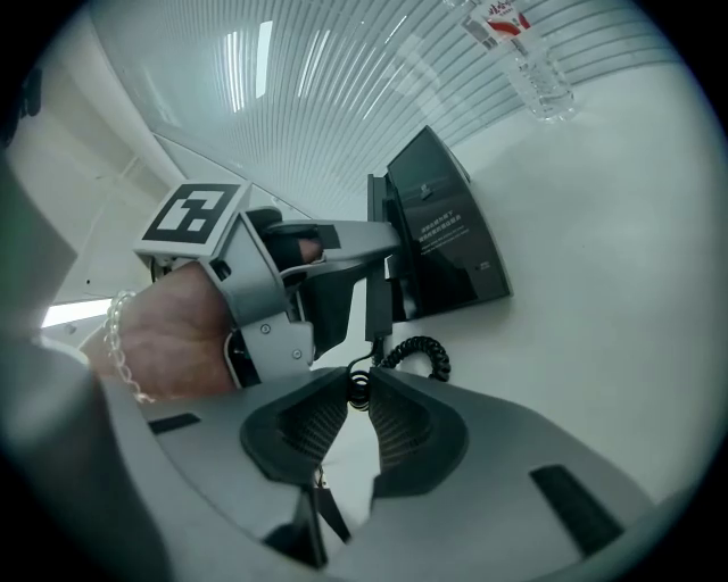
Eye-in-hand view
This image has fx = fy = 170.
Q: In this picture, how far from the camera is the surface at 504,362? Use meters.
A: 0.096
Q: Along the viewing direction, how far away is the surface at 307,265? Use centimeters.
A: 10.4
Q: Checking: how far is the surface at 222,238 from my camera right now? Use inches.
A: 2.8
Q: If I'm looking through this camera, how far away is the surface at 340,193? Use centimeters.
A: 66.7
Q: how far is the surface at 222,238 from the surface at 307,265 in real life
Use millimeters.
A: 51
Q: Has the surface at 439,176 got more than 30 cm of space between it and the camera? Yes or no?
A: no
